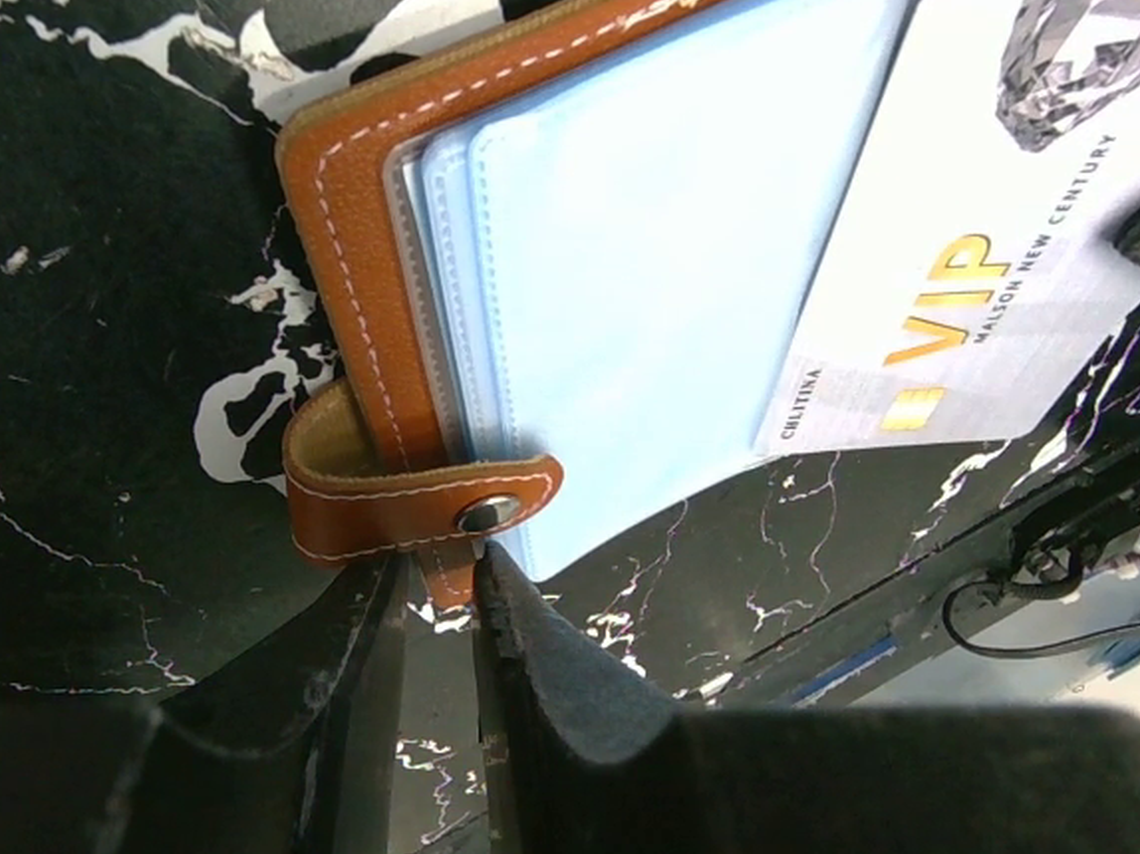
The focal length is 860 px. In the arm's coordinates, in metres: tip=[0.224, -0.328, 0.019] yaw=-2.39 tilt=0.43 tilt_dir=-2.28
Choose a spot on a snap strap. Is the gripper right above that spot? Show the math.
Snap strap: at (416, 501)
Going straight down, the gripper lands at: (433, 541)
Gap right in the picture ≈ -0.008 m
Gap up in the picture ≈ 0.031 m
Picture right, in the arm's axes = (cos(yaw), sin(yaw)) = (cos(-2.39), sin(-2.39)) = (-0.731, -0.683)
Picture up, in the arm's axes = (-sin(yaw), cos(yaw)) = (0.683, -0.731)
Move = gap right × picture right + gap up × picture up = -0.008 × (-0.731, -0.683) + 0.031 × (0.683, -0.731) = (0.027, -0.017) m
Goal = tip + move = (0.224, -0.328) + (0.027, -0.017) = (0.251, -0.345) m
Length of the move = √(0.027² + (-0.017)²) = 0.032 m
Lined up (within 0.02 m)? 0.032 ≥ 0.02, so no
